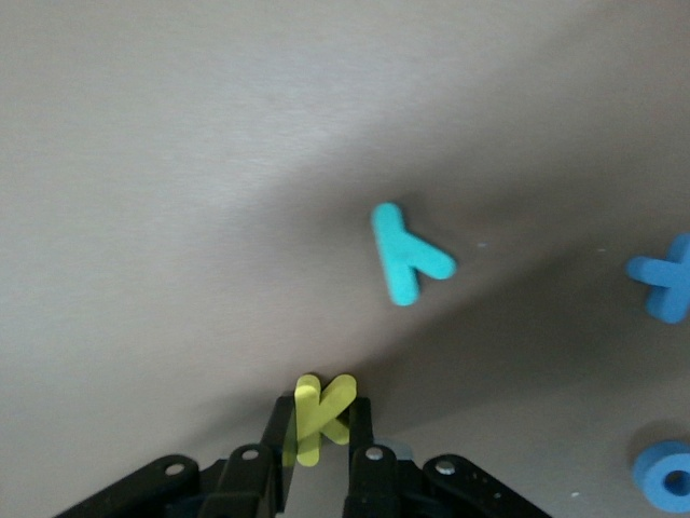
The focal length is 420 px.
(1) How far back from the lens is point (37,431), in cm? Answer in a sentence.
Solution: The z-distance from the camera to point (37,431) is 16.9 cm.
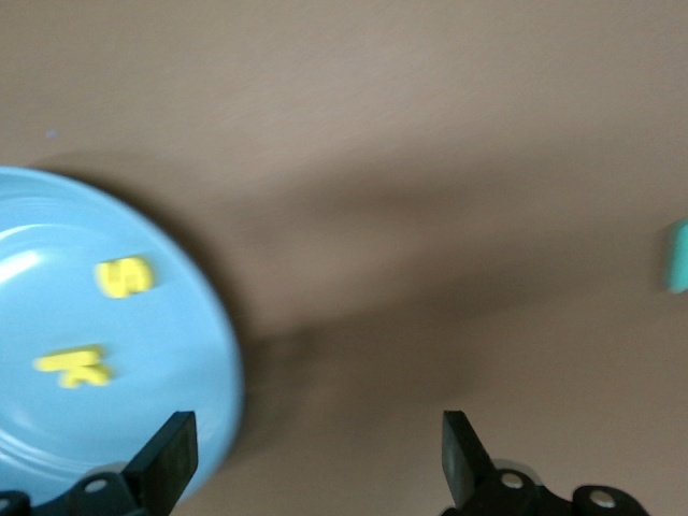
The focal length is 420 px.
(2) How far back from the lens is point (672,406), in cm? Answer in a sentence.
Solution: The z-distance from the camera to point (672,406) is 22.7 cm.
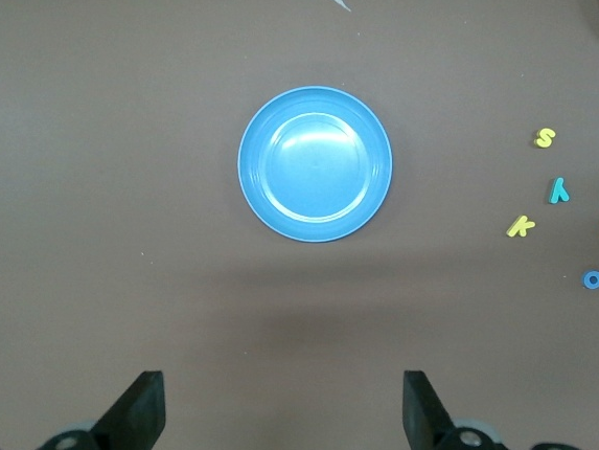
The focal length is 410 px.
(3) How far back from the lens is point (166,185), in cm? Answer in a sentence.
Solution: The z-distance from the camera to point (166,185) is 55.5 cm.
